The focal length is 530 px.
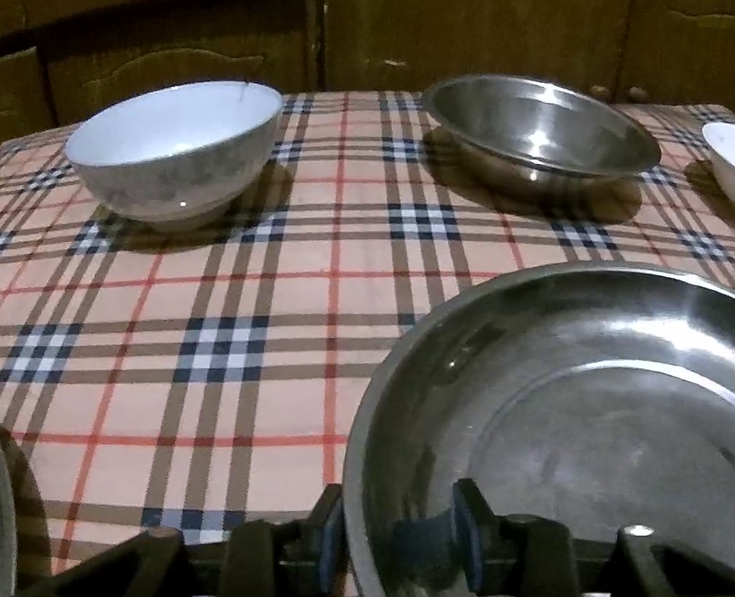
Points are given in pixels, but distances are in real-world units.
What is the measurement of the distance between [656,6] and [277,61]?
1.613 feet

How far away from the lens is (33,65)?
0.579 m

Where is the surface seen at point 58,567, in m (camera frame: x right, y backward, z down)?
(-0.117, -0.152, 0.094)

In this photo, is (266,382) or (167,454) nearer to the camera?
(167,454)

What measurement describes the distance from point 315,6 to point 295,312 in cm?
49.5

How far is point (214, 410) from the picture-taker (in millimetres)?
209

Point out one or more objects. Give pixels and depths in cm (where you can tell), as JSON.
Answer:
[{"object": "checked tablecloth", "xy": [189, 288], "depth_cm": 26.8}, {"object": "steel bowl", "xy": [537, 132], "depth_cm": 39.5}, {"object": "white-blue bowl", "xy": [176, 154]}, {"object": "large steel plate", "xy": [637, 430], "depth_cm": 18.8}]

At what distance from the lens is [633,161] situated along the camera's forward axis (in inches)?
12.98

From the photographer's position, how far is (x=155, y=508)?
17.5 cm

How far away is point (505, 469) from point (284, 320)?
4.92 inches

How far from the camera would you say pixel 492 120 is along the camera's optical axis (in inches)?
15.45

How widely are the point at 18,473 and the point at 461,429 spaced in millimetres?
187

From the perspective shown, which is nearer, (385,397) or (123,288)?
(385,397)

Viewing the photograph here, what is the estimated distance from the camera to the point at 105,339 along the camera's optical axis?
0.790 feet

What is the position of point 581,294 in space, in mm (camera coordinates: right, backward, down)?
(92, -216, -4)

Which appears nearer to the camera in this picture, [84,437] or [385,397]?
[385,397]

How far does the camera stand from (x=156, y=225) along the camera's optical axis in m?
0.306

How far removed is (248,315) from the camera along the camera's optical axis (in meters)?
0.252
